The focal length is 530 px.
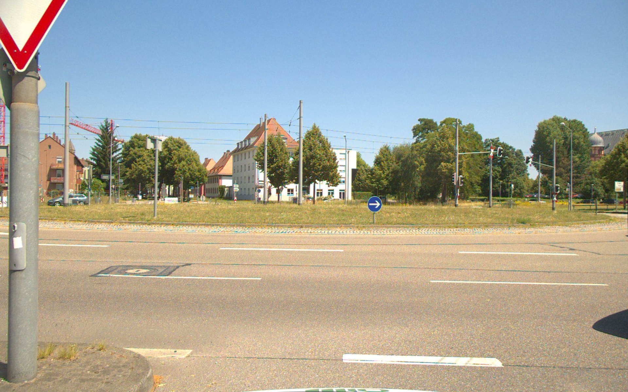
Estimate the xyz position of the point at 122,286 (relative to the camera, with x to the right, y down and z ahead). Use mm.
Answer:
(-3071, 1406, 8267)

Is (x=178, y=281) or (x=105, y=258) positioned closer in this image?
(x=178, y=281)

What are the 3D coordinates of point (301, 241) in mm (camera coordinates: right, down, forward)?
(-513, 1330, 15085)

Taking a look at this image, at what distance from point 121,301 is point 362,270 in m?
4.43

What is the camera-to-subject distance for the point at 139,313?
6590 millimetres

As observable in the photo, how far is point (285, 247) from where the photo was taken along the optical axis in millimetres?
13506

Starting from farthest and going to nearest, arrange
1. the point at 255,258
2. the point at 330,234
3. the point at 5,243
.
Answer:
the point at 330,234 → the point at 5,243 → the point at 255,258

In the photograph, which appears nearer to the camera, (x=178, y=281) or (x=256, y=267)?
(x=178, y=281)

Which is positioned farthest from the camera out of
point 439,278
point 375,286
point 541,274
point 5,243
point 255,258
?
point 5,243

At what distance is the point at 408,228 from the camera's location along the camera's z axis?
1929 cm

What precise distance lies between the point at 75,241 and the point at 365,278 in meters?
9.47

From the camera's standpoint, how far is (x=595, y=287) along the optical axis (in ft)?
28.2

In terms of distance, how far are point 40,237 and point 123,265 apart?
7504mm

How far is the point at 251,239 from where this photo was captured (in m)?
15.7

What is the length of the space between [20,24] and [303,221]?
16.3 meters

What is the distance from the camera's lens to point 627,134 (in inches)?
2751

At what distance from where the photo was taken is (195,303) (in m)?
7.15

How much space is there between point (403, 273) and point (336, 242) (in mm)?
5325

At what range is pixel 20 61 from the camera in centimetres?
382

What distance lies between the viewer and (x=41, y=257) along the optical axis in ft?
37.7

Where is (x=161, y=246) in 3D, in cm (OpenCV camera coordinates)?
(-411, 133, 1376)

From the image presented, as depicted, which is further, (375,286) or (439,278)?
(439,278)

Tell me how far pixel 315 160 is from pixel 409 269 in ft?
230
